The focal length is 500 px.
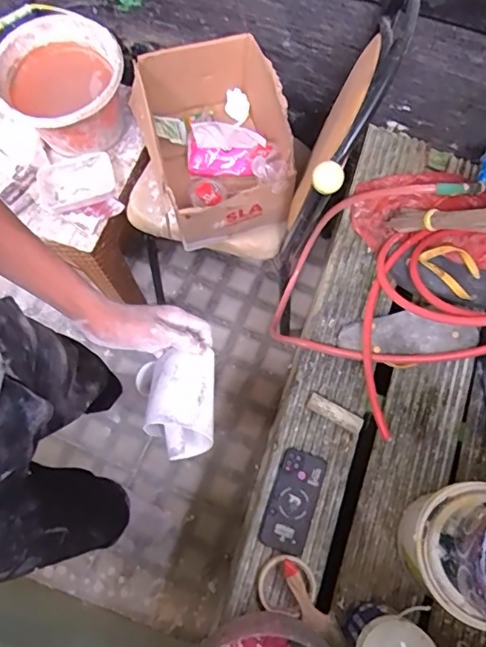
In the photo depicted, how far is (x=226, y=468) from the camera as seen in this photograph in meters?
1.43

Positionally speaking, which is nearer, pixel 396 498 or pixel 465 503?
pixel 465 503

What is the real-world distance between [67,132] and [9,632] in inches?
39.70

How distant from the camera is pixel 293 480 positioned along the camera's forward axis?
0.89m

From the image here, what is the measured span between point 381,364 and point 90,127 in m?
0.77

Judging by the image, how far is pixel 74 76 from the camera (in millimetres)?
1099

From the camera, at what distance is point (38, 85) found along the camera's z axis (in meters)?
1.11

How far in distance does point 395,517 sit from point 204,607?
27.91 inches

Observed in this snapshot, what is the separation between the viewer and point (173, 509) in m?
1.41

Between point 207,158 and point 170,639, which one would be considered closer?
point 207,158

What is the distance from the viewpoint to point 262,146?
1.03 m

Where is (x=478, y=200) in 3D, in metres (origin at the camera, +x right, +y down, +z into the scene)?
(0.490, -0.255, 1.040)

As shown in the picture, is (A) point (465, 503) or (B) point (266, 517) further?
(B) point (266, 517)

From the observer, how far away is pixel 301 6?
2.992ft

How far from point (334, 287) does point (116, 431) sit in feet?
2.71

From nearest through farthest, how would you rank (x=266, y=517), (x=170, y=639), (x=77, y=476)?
1. (x=266, y=517)
2. (x=77, y=476)
3. (x=170, y=639)

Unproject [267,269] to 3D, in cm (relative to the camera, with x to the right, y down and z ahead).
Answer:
(7.8, -17.1, 157.6)

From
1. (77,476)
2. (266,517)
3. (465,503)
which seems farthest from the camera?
(77,476)

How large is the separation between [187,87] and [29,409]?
2.832 feet

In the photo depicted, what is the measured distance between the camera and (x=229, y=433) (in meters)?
1.46

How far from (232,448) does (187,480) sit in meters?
0.16

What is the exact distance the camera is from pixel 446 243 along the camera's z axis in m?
1.01

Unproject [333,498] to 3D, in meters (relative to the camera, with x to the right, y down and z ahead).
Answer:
(0.163, 0.314, 0.897)
